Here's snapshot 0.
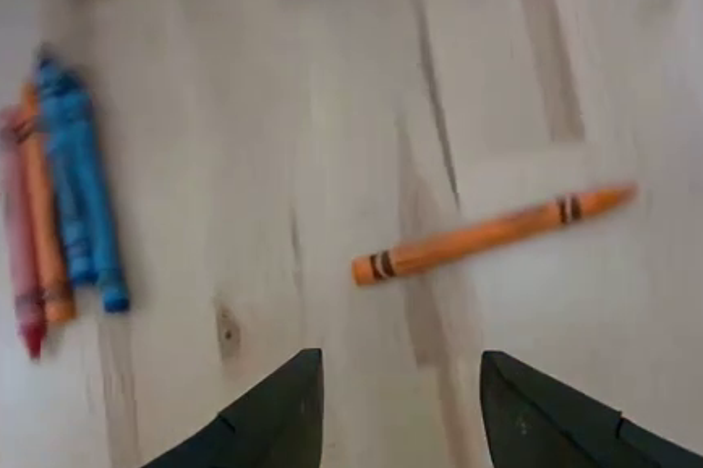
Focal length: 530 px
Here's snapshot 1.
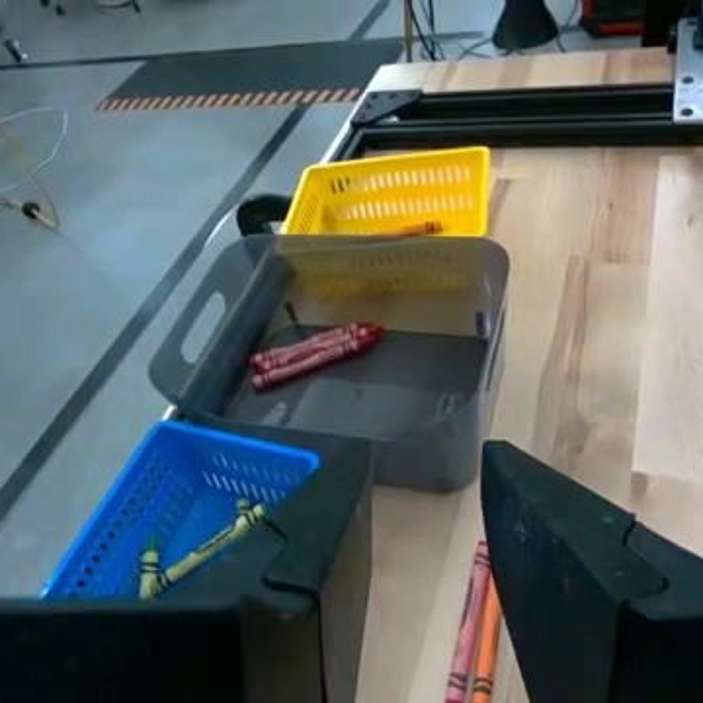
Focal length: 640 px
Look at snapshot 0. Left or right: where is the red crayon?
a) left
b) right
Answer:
a) left
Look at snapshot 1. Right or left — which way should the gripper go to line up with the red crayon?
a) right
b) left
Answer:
a) right
